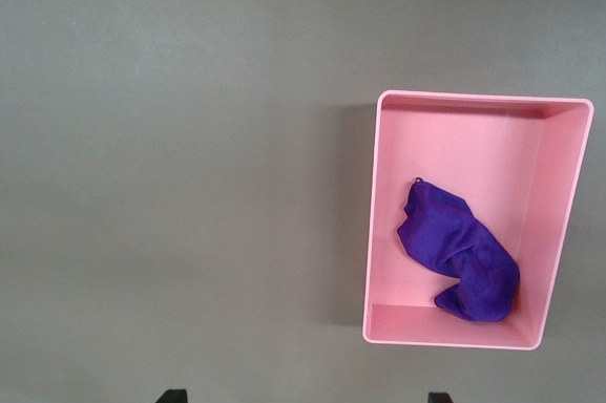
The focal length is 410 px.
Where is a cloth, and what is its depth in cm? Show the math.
Location: (442, 235)
Opposite edges: (407, 200), (503, 317)
Span in pixels = sqrt((503 - 407)**2 + (317 - 200)**2) = 151 px
Actual span ~ 21.8 cm
Depth = focal length * actual span / span in pixels = 410 * 21.8 / 151 = 59.2 cm
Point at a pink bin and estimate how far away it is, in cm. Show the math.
Location: (507, 153)
Opposite edges: (371, 214), (566, 226)
Span in pixels = sqrt((566 - 371)**2 + (226 - 214)**2) = 195 px
Actual span ~ 25.3 cm
Depth = focal length * actual span / span in pixels = 410 * 25.3 / 195 = 53.2 cm
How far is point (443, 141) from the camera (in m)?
0.558
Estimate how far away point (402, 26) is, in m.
0.515
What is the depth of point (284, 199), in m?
0.593
